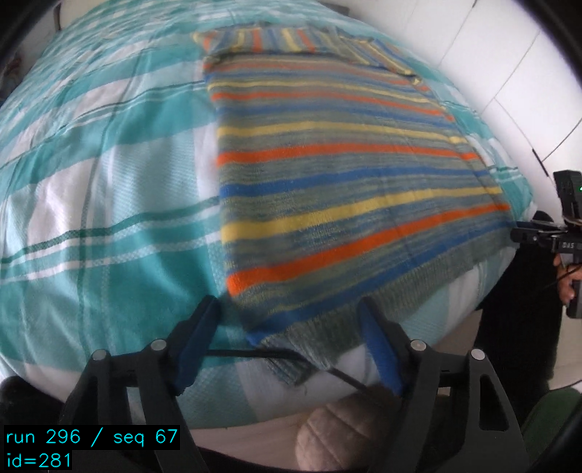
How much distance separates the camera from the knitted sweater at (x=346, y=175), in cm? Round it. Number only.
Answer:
16
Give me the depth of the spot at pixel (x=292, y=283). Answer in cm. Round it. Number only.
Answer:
12
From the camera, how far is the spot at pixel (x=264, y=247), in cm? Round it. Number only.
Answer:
13
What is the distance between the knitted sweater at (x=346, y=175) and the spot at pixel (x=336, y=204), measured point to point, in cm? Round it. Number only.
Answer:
3
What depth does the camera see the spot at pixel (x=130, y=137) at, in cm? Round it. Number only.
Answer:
14
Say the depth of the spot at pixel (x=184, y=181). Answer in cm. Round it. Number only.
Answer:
13
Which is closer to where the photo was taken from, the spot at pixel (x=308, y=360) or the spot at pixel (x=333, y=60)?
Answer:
spot at pixel (x=308, y=360)
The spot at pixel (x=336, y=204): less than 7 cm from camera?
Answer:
No.
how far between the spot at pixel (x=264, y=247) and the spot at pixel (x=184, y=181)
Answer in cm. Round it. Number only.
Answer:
7
